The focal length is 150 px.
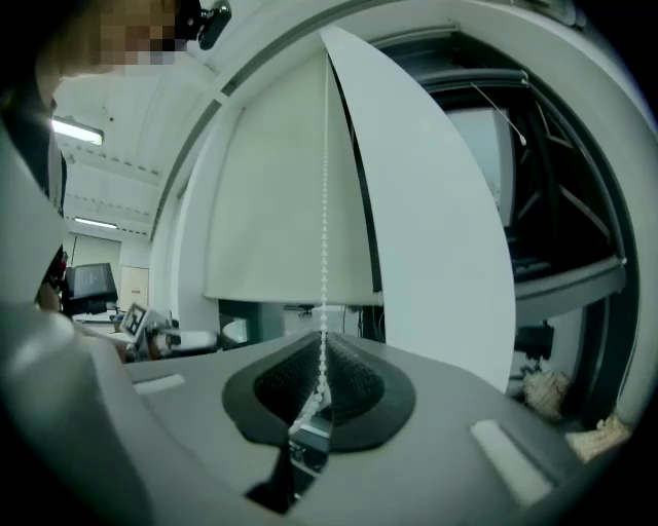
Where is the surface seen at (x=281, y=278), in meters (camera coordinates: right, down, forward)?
(-0.106, 0.046, 0.336)

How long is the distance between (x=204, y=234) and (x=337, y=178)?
66.6cm

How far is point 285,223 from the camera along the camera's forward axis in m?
0.349

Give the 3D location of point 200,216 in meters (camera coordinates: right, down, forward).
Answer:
(-0.601, -0.198, 0.593)

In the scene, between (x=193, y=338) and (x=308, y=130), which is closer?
(x=193, y=338)

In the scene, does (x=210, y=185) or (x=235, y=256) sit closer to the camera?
(x=235, y=256)

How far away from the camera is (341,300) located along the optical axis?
0.889 feet

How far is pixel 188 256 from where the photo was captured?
530 millimetres

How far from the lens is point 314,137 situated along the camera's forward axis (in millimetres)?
359

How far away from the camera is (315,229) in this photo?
0.313 metres

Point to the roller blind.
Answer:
[288,204]

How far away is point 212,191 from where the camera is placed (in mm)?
646

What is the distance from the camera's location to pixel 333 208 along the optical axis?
30.3 centimetres

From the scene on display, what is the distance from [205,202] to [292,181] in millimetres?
574

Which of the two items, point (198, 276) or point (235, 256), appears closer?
point (235, 256)

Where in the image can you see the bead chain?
(325, 204)

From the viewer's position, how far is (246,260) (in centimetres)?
40.2

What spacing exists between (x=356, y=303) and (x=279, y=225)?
0.249m

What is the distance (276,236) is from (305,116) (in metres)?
0.425
